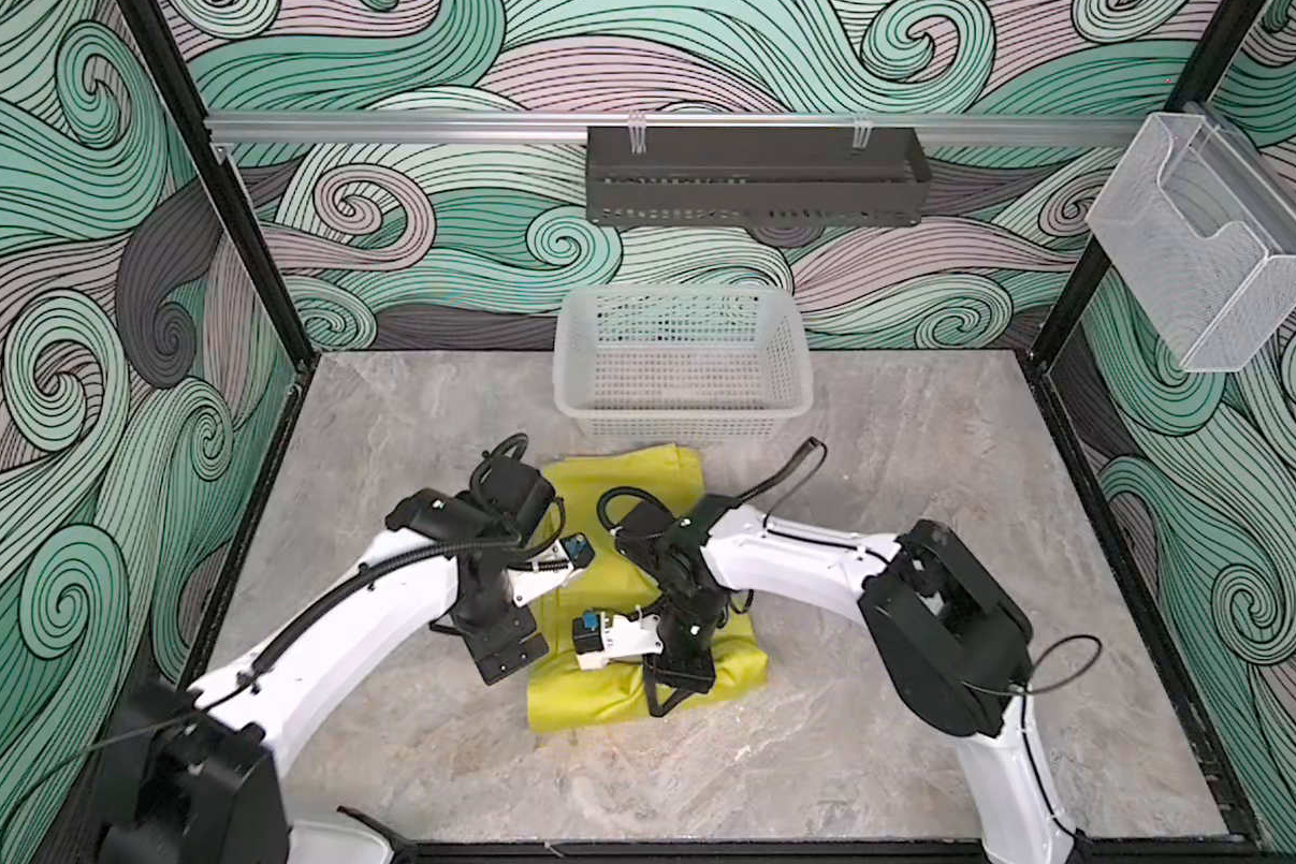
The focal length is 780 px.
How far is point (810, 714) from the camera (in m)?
0.877
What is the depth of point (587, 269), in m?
1.163
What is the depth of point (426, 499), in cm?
60.5
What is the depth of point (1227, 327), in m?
0.785
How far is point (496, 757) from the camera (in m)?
0.848
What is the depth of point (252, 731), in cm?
42.8
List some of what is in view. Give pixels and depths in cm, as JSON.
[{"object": "white plastic mesh basket", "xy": [725, 359], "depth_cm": 121.5}]
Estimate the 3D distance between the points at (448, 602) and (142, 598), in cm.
53.2
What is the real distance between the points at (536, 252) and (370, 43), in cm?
34.6
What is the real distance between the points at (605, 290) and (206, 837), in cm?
90.1
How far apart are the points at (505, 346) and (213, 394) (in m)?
0.425
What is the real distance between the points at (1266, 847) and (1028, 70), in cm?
90.1
